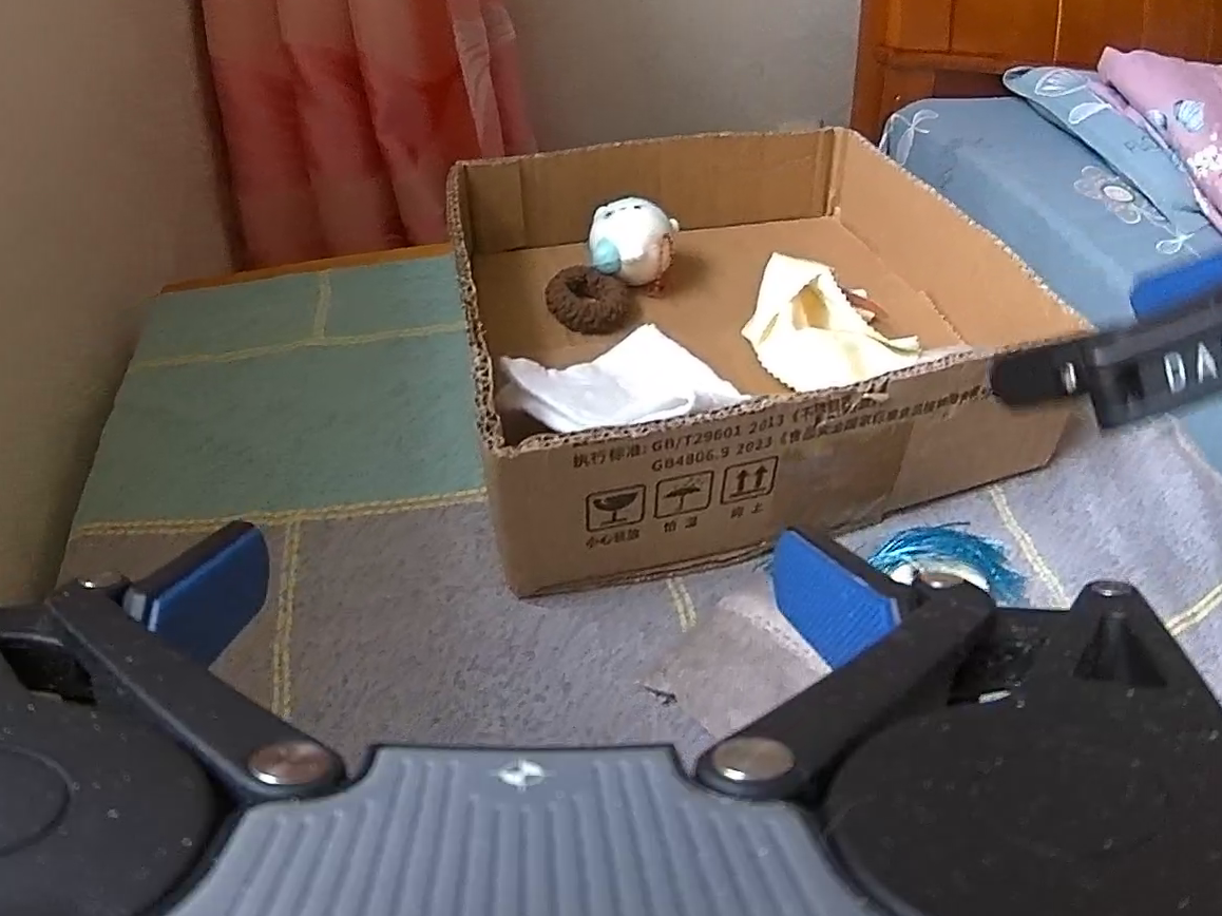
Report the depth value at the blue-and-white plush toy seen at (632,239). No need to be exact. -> ~398mm.
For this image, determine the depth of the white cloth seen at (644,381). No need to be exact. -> ~340mm.
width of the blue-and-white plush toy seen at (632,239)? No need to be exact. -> ~45mm.
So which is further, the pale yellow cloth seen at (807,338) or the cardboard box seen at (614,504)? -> The pale yellow cloth.
